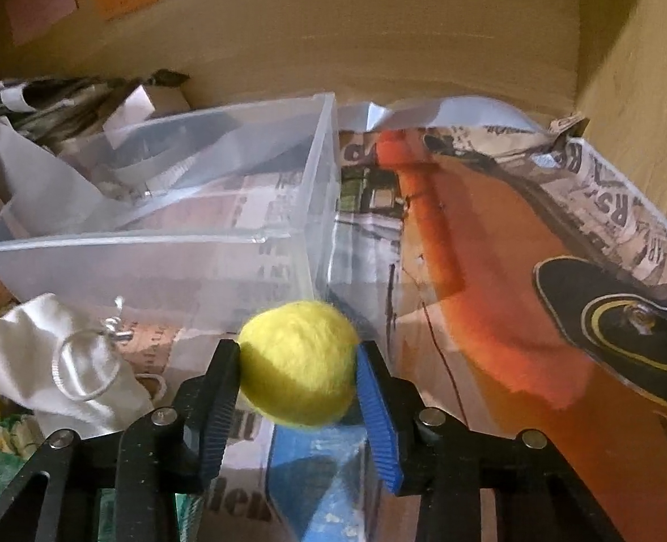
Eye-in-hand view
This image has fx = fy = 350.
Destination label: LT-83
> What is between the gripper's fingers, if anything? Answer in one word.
Ball
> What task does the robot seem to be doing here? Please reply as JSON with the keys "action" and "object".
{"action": "grasping", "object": "yellow ball"}
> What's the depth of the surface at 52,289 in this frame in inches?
6.8 inches
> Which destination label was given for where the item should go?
The destination label is LT-83.
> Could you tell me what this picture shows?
Two black gripper fingers are closed around a fuzzy yellow item above a surface covered in printed paper, with a clear plastic container and a white drawstring pouch nearby.
